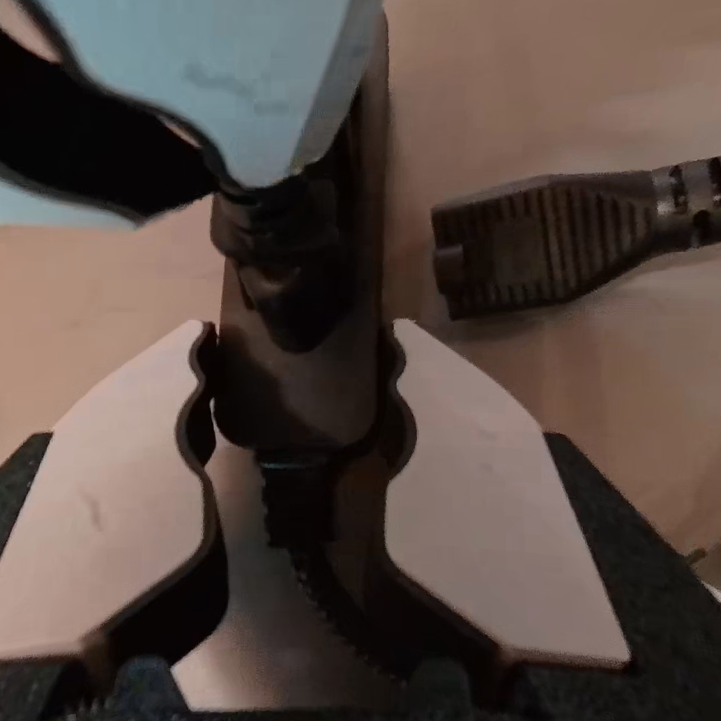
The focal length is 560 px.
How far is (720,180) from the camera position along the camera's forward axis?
12.2 centimetres

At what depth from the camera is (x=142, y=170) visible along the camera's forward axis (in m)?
0.067

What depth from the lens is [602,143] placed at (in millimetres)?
164

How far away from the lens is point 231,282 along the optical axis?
0.128 metres

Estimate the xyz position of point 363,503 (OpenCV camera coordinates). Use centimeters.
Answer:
(0.0, 3.7, 14.4)

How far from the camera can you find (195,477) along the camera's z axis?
8.0cm

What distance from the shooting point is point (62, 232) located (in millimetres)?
166

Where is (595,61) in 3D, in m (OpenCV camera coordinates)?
(0.064, -0.084, 0.170)

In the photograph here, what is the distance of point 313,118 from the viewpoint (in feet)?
0.178

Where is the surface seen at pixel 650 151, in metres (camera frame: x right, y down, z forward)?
(0.076, -0.056, 0.162)

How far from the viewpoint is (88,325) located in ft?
0.520

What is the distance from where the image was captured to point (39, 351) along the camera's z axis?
0.157 meters
